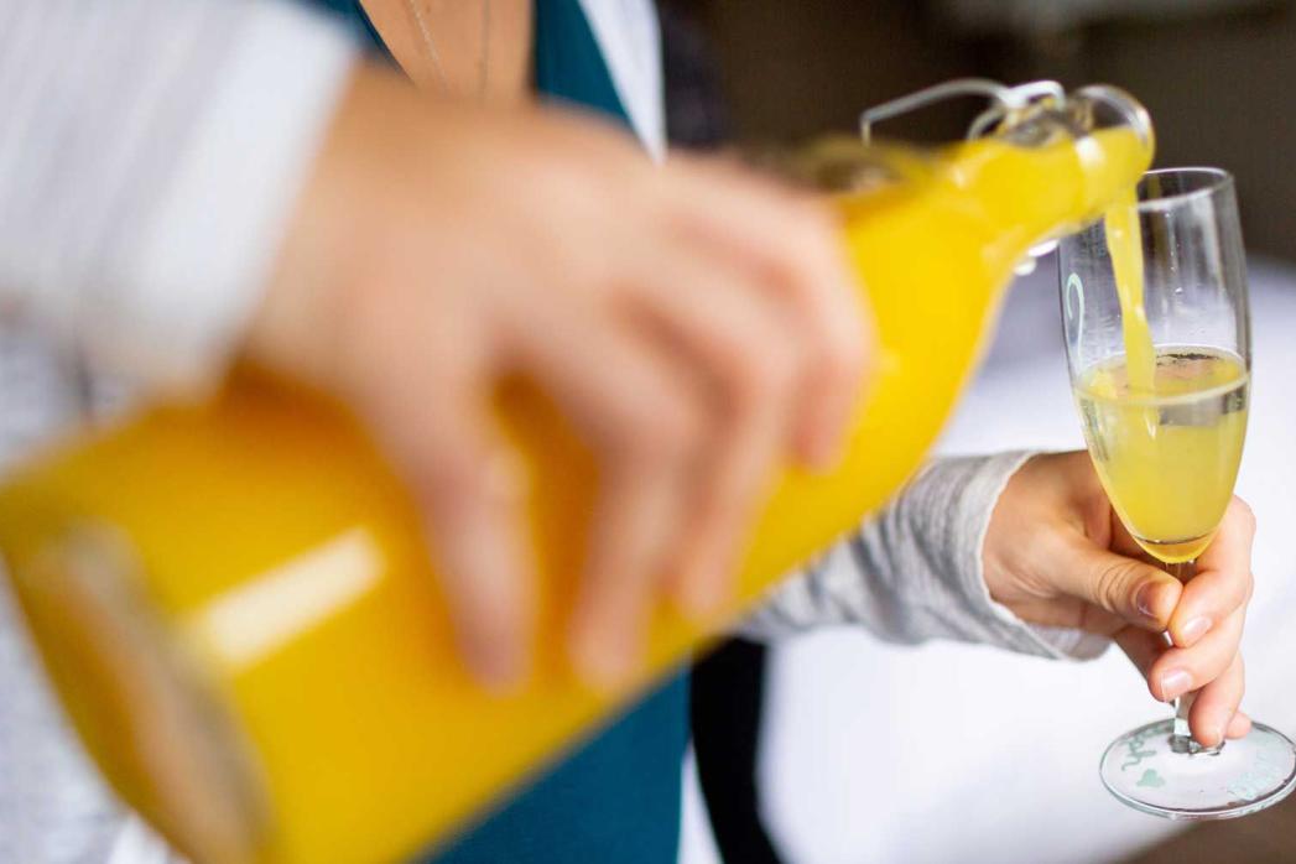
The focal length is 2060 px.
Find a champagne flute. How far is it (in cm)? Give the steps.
Pixel: (1170, 442)
Edges: (1146, 173), (1197, 815)
Size in the image = √((1197 − 1146)² + (815 − 173)²) = 644 px
Physical size ≈ 19.5 cm
Distance = focal length × physical size ÷ size in the image = 2060 × 19.5 ÷ 644 = 62.4 cm
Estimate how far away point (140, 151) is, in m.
0.386
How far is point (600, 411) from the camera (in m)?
0.390
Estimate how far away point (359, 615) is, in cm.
42.9
